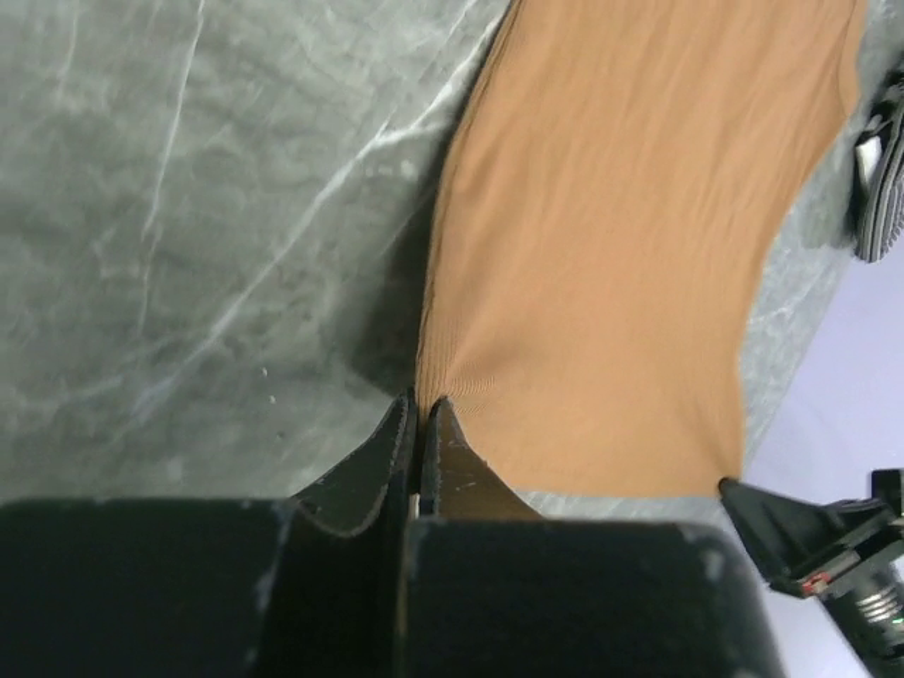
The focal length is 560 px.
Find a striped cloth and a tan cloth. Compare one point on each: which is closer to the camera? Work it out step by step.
Striped cloth: at (880, 144), depth ≈ 53.7 cm
Tan cloth: at (639, 144), depth ≈ 26.5 cm
Depths: 26.5 < 53.7
Answer: tan cloth
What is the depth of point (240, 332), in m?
0.163
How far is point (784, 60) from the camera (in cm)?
35.1
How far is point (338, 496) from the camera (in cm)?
8.0
